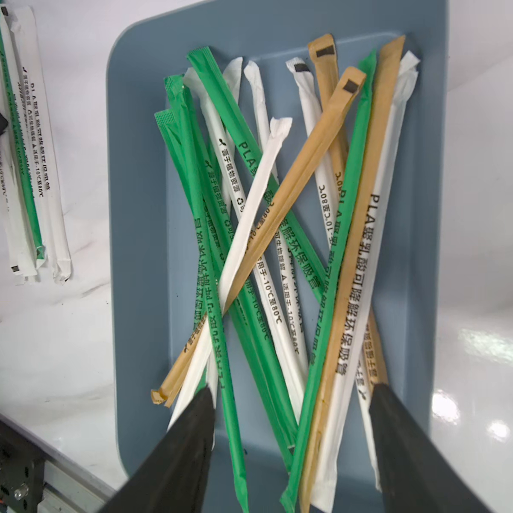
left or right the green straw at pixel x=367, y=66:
Right.
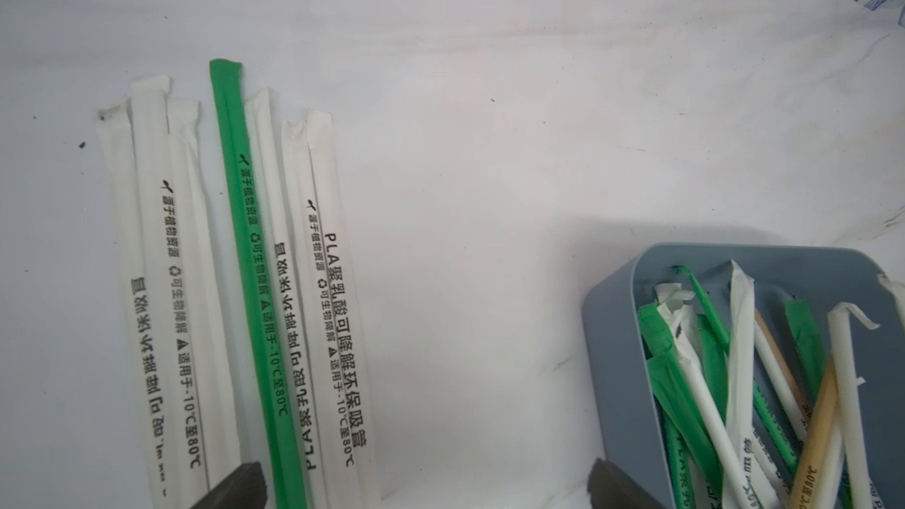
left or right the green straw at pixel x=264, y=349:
Left.
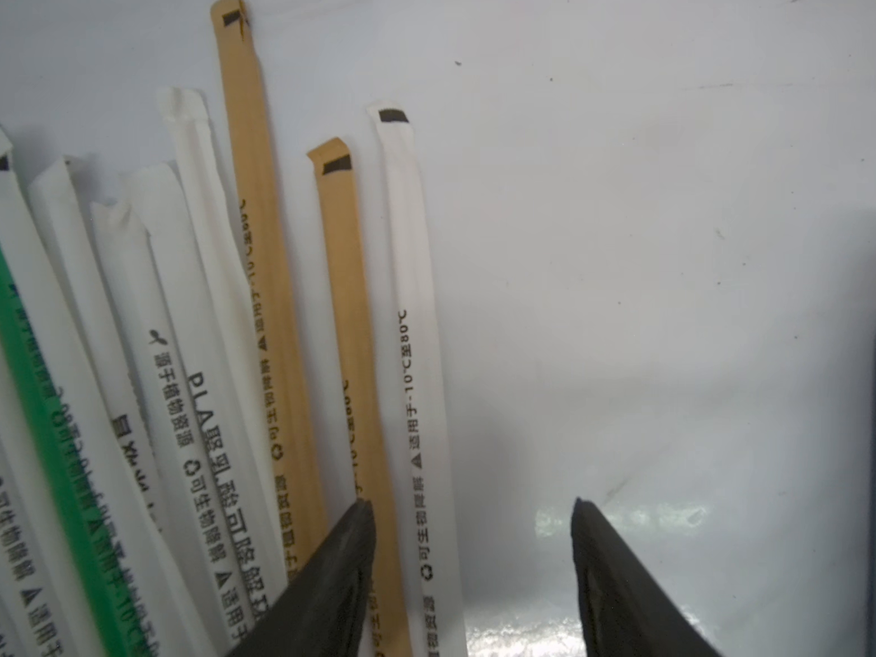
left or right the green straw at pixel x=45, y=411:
Left.
